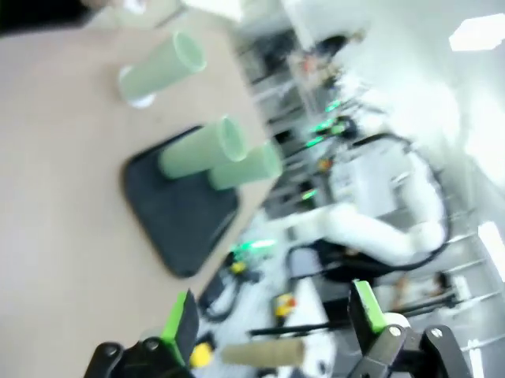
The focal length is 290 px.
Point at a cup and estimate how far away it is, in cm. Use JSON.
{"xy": [218, 143], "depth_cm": 49.2}
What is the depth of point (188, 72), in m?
0.467
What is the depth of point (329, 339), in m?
1.477
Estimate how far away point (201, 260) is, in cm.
59.4
